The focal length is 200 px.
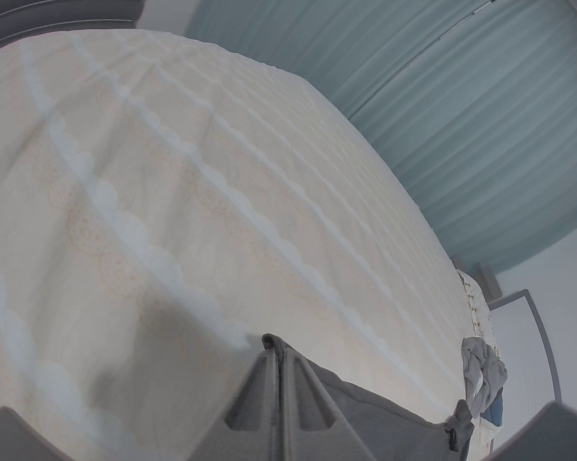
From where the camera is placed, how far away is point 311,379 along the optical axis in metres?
0.063

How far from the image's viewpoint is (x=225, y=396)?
0.250ft

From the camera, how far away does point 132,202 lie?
96mm

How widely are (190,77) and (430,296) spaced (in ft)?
1.914

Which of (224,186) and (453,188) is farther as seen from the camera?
(453,188)

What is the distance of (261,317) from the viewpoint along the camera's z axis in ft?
0.372

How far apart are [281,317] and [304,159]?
222 mm

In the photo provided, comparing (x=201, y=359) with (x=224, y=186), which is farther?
(x=224, y=186)

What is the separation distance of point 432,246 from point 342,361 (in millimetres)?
778

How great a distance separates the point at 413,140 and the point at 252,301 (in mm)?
1456

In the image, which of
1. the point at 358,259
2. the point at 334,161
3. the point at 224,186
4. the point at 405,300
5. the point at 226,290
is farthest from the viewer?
the point at 334,161

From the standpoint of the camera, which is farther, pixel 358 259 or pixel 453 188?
pixel 453 188

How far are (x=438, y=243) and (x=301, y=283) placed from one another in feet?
3.585

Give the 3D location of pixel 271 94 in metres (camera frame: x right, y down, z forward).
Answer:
(-0.033, -0.285, 0.373)

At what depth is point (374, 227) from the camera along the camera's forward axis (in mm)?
314

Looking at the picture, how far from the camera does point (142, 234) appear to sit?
0.302ft

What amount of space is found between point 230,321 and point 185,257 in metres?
0.045

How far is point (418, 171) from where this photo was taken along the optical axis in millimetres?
1197

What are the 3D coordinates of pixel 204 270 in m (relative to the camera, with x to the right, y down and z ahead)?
(-0.048, 0.022, 0.107)

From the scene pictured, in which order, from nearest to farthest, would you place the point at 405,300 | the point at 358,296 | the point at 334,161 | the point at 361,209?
the point at 358,296 → the point at 405,300 → the point at 361,209 → the point at 334,161

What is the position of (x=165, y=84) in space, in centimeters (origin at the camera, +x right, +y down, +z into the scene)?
(-13.7, -17.2, 17.7)

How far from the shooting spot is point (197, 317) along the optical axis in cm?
9.0

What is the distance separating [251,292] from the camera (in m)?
0.118
